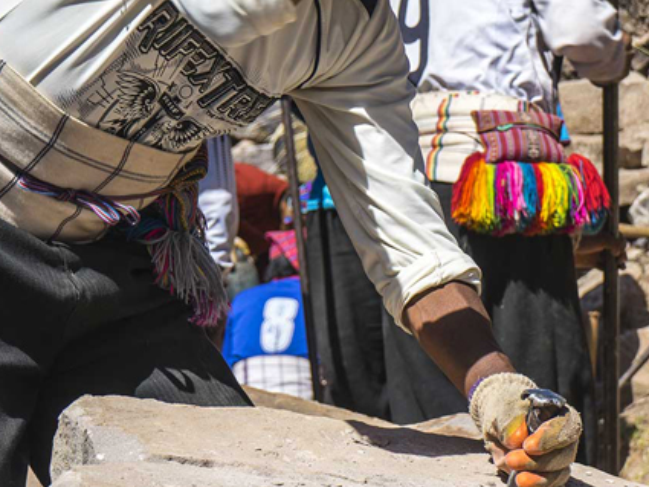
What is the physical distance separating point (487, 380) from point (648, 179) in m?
4.13

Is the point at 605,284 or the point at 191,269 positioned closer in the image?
the point at 191,269

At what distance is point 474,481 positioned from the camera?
229 cm

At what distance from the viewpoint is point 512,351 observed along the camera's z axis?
3.77 meters

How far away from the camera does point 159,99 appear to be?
217 cm

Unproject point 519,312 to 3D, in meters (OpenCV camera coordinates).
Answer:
(0.49, 0.17, 3.76)

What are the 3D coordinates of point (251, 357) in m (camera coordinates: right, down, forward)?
(-0.23, 0.35, 4.63)

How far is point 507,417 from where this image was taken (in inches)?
87.6

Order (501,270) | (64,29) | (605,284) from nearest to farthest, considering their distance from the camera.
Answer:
1. (64,29)
2. (501,270)
3. (605,284)

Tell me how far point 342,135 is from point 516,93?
57.8 inches

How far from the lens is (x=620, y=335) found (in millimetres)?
5751

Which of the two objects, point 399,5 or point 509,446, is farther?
point 399,5

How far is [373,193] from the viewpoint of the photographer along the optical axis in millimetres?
2384

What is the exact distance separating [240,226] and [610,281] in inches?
87.4

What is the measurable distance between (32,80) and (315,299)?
2064 mm

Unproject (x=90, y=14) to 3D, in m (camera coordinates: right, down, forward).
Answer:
(-0.33, -0.32, 2.08)

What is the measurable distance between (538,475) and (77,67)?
89cm

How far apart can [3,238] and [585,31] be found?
2002 millimetres

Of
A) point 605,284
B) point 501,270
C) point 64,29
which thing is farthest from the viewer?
point 605,284

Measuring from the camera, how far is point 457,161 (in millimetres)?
3723

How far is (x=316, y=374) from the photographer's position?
4.06m

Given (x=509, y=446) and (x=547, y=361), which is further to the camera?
(x=547, y=361)

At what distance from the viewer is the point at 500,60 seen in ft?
12.4
